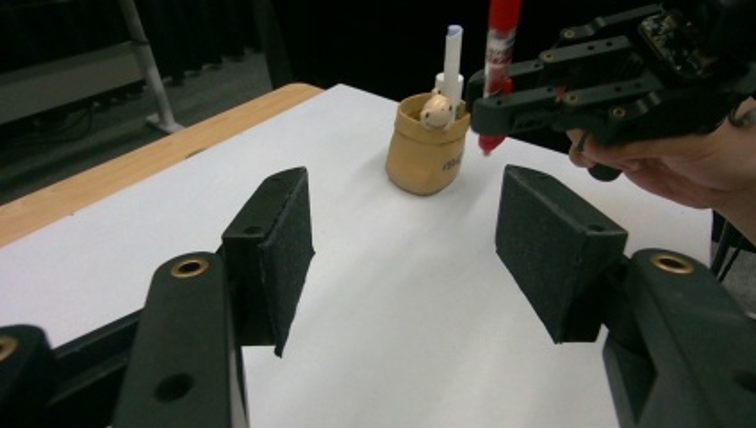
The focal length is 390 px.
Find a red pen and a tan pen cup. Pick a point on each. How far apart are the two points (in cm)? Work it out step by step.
Red pen: at (501, 20), depth ≈ 16.7 cm
Tan pen cup: at (423, 161), depth ≈ 37.3 cm
Gap across the image ≈ 3.5 cm
Depth gap = 37.3 - 16.7 = 20.6 cm
Total distance = √(gap across the image² + depth gap²) = √(3.5² + 20.6²) = 20.9 cm
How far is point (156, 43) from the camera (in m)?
2.044
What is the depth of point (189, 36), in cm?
217.3
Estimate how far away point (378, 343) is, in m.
0.269
